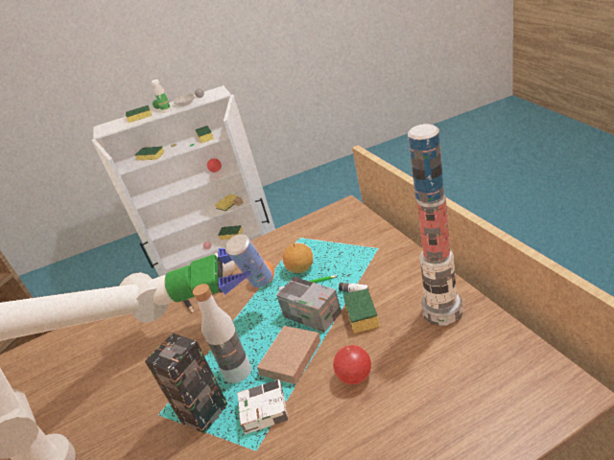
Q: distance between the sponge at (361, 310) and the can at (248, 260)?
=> The direct distance between the sponge at (361, 310) and the can at (248, 260) works out to 26.1 cm.
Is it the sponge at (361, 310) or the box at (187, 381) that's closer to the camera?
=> Of the box at (187, 381) and the sponge at (361, 310), the one nearer the lens is the box.
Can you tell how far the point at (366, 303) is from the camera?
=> In this image, the depth of the point at (366, 303) is roughly 111.9 cm.
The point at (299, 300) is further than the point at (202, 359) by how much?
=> The point at (299, 300) is more remote from the camera than the point at (202, 359) by 17.6 cm.
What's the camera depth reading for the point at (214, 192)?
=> The point at (214, 192) lies at roughly 276.0 cm from the camera.
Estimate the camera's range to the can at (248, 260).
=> Relative to the camera, the can at (248, 260) sits at a depth of 108.6 cm.
